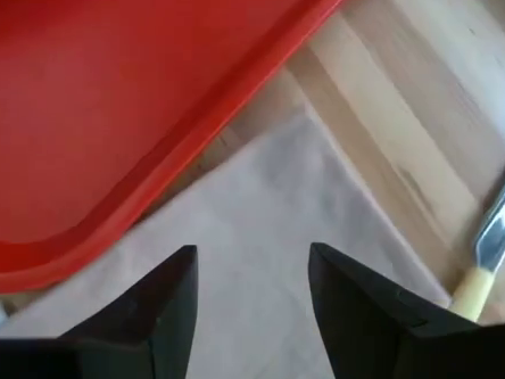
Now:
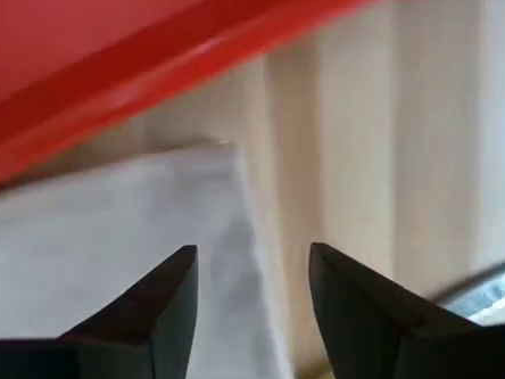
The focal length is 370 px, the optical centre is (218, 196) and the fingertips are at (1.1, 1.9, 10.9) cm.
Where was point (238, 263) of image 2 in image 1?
[343, 191]
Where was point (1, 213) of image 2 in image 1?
[174, 213]
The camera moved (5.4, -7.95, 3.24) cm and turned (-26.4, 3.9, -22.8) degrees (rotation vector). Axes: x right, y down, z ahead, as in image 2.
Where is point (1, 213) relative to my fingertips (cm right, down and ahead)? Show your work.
Same point in image 1: (174, 213)
Lens distortion: small
Corrected for the turn = (174, 213) rotated by (26.4, -3.9, 22.8) degrees = (176, 10)
Shift in y = 10 - 213 = -203 px
Pixels from centre = 10 - 196 = -186 px
Depth = (focal length * move down - pixels from centre * move ahead) / shift = (370 * (-7.95) - (-186) * 3.24) / (-203) = (-2941.5 - (-602.64)) / (-203) = -2338.86 / (-203) = 11.5 cm
Right of the camera = (x - centre x) * depth / focal length = (1 - 218) * 11.5 / 370 = -6.7 cm
Down from the camera = (y - centre y) * depth / focal length = (213 - 196) * 11.5 / 370 = 0.5 cm
Offset = (right, down, depth) - fingertips = (-6.7, 0.5, 11.5) - (1.1, 1.9, 10.9) = (-7.8, -1.4, 0.6) cm
Is that point where the fingertips would close? no
